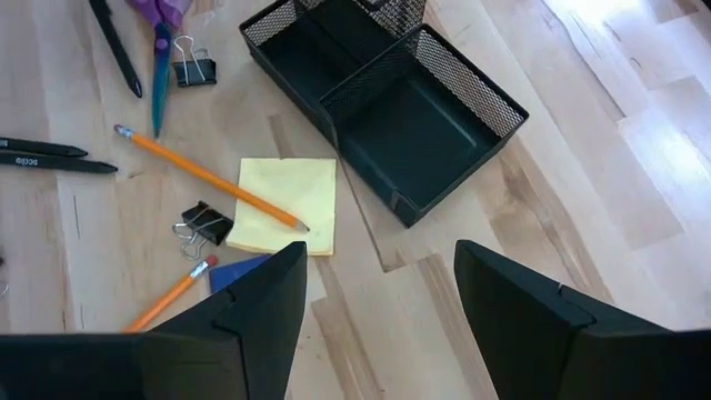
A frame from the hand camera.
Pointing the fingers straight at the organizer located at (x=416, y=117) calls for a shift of 0.040 m to the right and 0.013 m up.
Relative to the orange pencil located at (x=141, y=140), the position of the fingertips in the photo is lower.
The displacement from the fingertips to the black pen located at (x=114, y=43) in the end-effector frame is 0.227 m to the left, 0.072 m up and 0.255 m forward.
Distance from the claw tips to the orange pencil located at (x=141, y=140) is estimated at 0.268 m.
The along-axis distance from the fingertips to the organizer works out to 0.206 m.
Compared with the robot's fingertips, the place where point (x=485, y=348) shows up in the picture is lower.
